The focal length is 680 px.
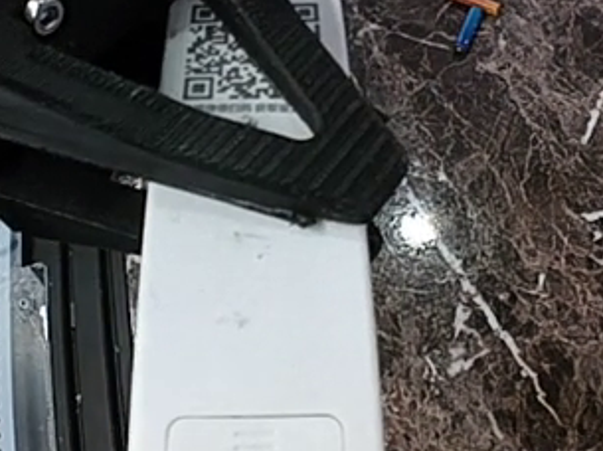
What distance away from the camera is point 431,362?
0.389 metres

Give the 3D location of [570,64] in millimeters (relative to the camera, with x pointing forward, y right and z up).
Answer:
(458, 197, 114)

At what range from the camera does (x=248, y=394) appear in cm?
9.2

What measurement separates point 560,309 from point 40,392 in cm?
33.1

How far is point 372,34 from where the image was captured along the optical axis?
49.4cm

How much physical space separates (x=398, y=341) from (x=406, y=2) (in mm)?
264

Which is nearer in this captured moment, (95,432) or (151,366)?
(151,366)

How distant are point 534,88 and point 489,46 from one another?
0.048 metres

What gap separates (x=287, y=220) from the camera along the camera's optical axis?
0.104 meters

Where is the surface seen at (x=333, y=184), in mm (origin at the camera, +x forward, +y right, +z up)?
(101, 5, 6)

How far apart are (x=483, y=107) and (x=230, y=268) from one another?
38.9 cm

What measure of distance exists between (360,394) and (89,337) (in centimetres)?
36.8

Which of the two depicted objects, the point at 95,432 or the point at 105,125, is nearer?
the point at 105,125

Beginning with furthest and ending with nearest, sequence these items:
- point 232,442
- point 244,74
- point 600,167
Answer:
point 600,167 → point 244,74 → point 232,442

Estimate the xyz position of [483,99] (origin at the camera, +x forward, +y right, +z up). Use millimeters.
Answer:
(456, 128, 86)

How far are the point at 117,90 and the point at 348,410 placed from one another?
0.058 m

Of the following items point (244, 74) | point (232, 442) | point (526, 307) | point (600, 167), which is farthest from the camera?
point (600, 167)

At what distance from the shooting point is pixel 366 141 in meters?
0.105

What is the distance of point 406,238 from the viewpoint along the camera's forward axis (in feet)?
1.392

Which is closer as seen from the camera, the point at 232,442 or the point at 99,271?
the point at 232,442

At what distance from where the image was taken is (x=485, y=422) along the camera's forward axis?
37.0cm

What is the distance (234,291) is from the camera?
0.324 ft

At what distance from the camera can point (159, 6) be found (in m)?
0.123
